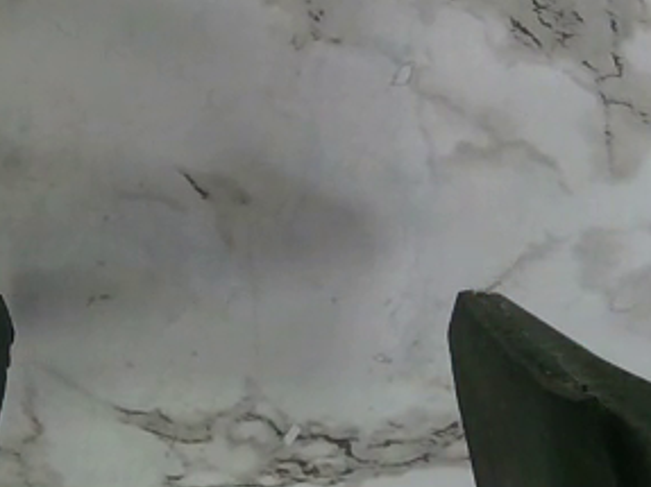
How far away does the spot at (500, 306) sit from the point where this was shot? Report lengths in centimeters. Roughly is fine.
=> 13
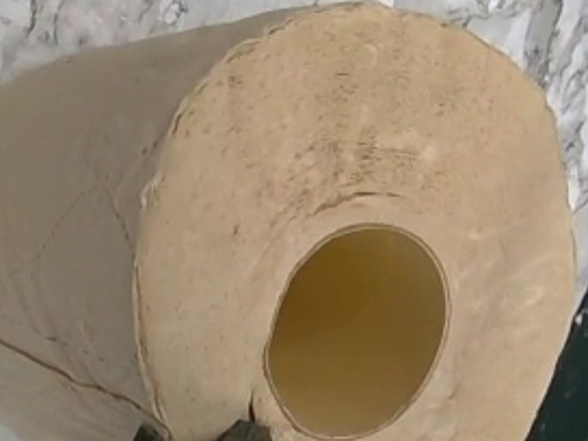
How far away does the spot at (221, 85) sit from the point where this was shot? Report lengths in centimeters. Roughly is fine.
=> 13
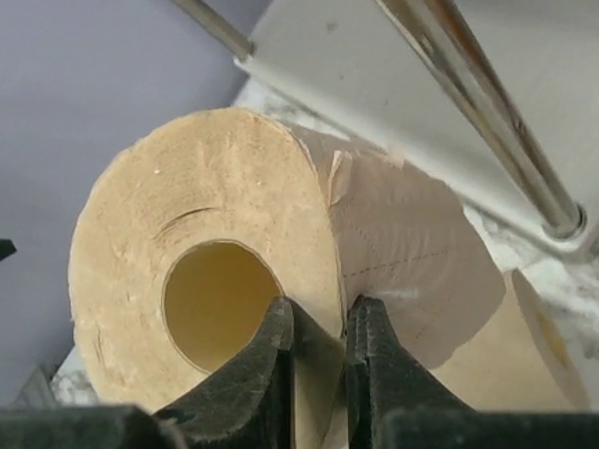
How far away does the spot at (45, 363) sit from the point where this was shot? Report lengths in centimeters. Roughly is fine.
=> 86
